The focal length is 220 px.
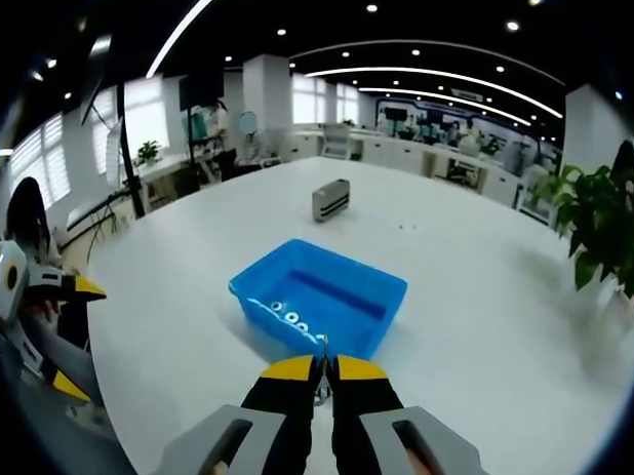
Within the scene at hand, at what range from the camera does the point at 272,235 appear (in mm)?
416

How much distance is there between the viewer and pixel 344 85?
532.5 centimetres

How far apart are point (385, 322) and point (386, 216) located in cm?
35.1

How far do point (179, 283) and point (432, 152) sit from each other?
279.0 cm

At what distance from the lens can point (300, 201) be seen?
1.863 ft

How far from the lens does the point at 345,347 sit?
0.688ft

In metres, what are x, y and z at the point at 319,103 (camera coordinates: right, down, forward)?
(0.048, -3.826, 5.304)

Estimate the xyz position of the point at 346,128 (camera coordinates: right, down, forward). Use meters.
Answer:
(0.384, -1.477, 2.655)

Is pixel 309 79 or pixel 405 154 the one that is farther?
pixel 309 79

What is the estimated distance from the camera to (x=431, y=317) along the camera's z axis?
0.781ft

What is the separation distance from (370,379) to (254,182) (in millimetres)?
768

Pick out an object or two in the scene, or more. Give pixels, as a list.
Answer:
- tweezers (325, 360)

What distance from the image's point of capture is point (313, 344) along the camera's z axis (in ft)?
0.574

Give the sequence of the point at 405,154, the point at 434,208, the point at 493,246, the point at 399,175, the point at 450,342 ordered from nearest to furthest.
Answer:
the point at 450,342 → the point at 493,246 → the point at 434,208 → the point at 399,175 → the point at 405,154

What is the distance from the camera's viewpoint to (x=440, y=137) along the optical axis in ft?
14.147

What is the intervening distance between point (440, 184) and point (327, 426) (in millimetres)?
927

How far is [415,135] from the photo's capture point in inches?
181.77

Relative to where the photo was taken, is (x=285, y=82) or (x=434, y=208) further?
(x=285, y=82)
